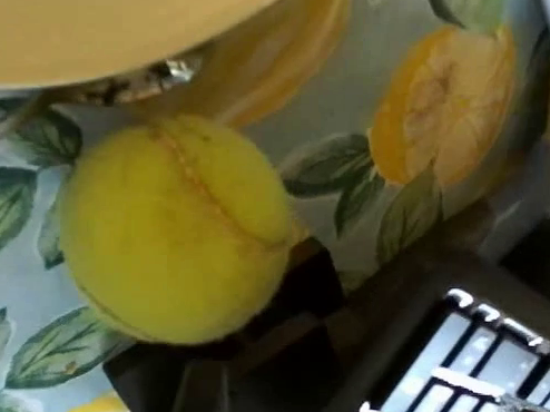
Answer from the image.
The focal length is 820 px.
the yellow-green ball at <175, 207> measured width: 2.4 in
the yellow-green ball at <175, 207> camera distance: 8.1 in
